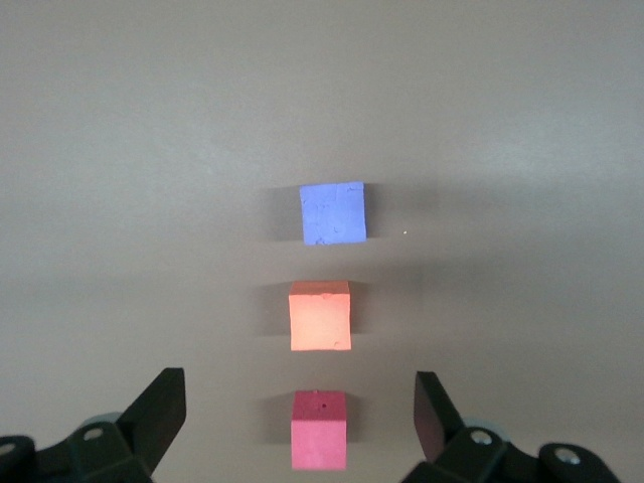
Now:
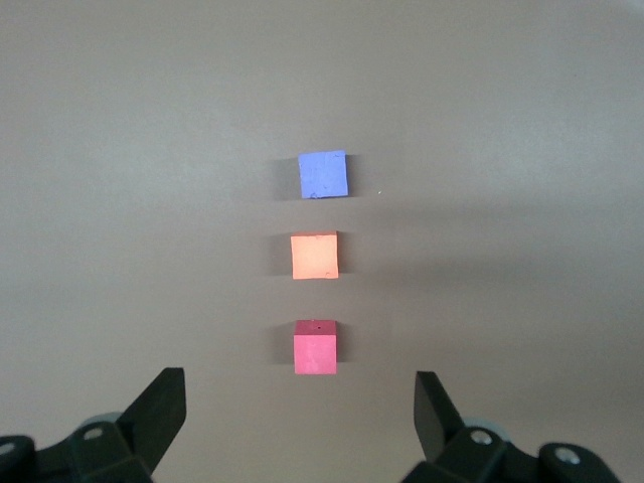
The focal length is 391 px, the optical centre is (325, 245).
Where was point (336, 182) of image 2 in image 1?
[351, 224]
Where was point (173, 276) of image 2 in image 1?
[137, 334]
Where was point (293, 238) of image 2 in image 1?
[292, 297]
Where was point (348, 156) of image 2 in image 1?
[367, 186]
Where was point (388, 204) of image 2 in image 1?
[416, 248]
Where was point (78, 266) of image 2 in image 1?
[14, 320]
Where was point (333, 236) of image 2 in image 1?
[345, 296]
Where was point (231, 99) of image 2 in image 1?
[213, 107]
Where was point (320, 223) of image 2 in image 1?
[327, 271]
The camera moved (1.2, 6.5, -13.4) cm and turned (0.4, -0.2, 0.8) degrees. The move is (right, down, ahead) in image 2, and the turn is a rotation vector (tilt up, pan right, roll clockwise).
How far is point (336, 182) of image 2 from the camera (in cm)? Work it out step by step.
Match in image 1: (351, 224)
Lens distortion: small
Without the rotation = (351, 224) rotated by (-0.4, 0.2, -0.8) degrees = (352, 226)
Parallax in y = 226 - 182 = 44 px
Pixels from centre = 226 - 245 = -19 px
Depth = (focal length * move down - pixels from centre * move ahead) / parallax = (391 * 6.5 - (-19) * (-13.4)) / 44 = (2541.5 - 254.6) / 44 = 2286.9 / 44 = 52.0 cm
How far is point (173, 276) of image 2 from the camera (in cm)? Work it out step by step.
Match in image 1: (137, 334)
Lens distortion: small
Without the rotation = (137, 334) rotated by (-0.4, 0.2, -0.8) degrees = (140, 339)
Parallax in y = 339 - 276 = 63 px
Pixels from centre = 339 - 245 = 94 px
Depth = (focal length * move down - pixels from centre * move ahead) / parallax = (391 * 6.5 - 94 * (-13.4)) / 63 = (2541.5 - (-1259.6)) / 63 = 3801.1 / 63 = 60.3 cm
